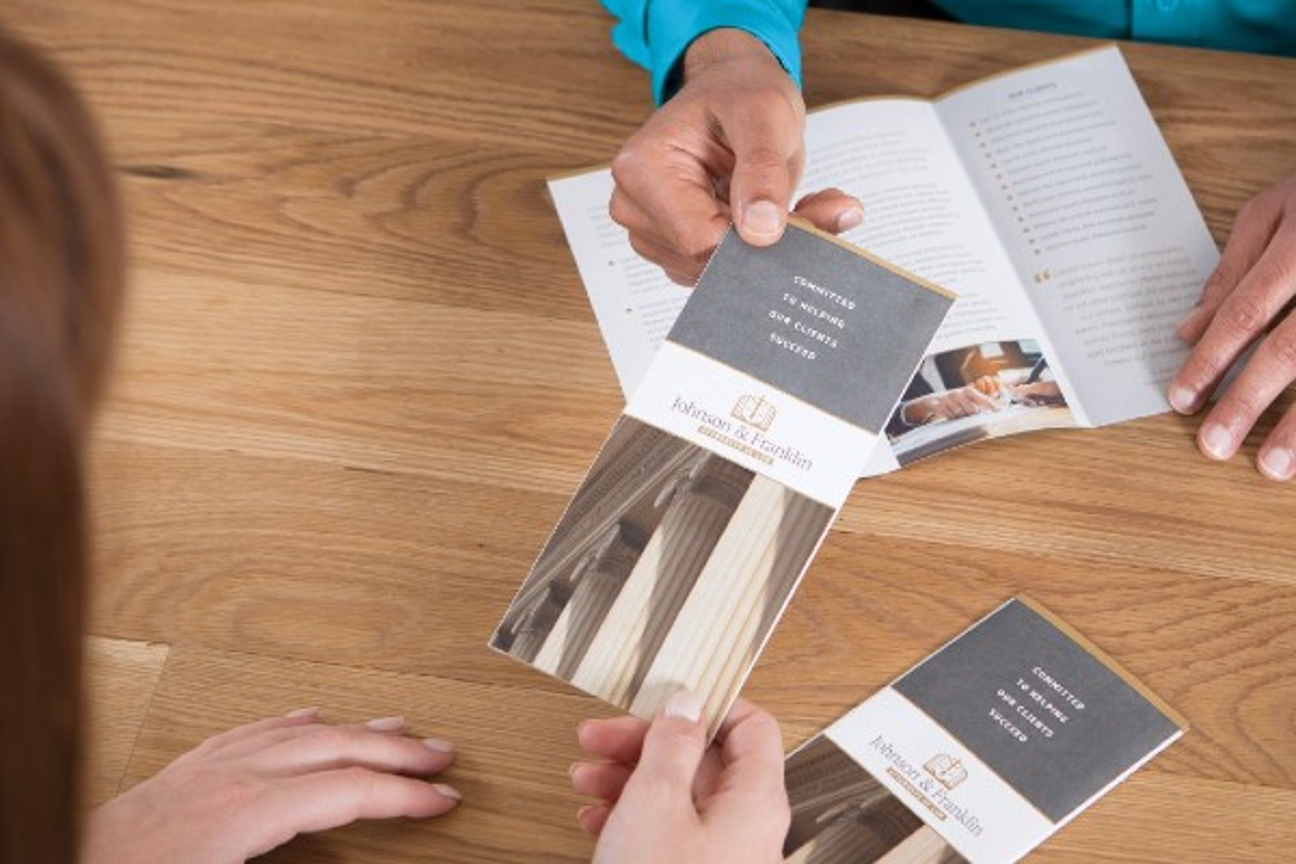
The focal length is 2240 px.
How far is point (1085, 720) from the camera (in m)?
0.913
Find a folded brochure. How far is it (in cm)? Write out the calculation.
Position in the image: (724, 474)
Opposite edges: (582, 685), (862, 253)
Size in the image = sqrt((862 - 582)^2 + (685 - 253)^2) = 515 px
True size ≈ 20.3 cm
Distance = focal length * true size / size in the image = 2240 * 20.3 / 515 = 88.3 cm
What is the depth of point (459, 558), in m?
0.954
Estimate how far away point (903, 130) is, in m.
1.082
